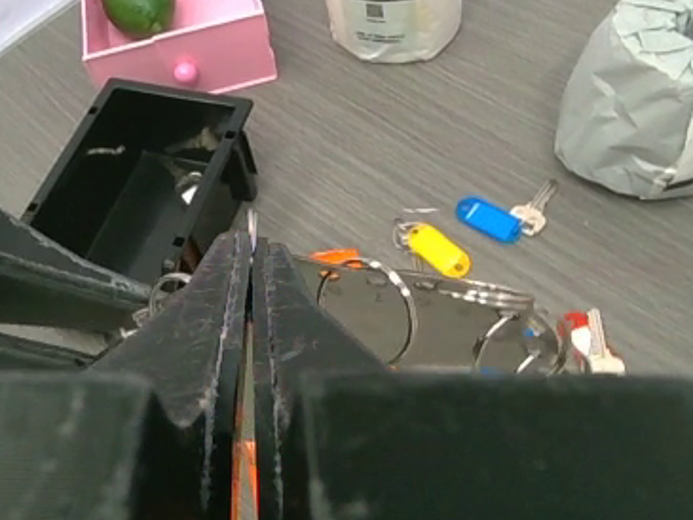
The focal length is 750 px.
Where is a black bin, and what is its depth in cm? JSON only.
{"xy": [152, 177], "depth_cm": 59.4}
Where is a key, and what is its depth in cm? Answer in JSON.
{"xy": [528, 211], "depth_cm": 52.0}
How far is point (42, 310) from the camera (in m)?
0.232
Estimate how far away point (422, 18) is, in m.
0.585
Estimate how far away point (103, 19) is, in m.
0.673
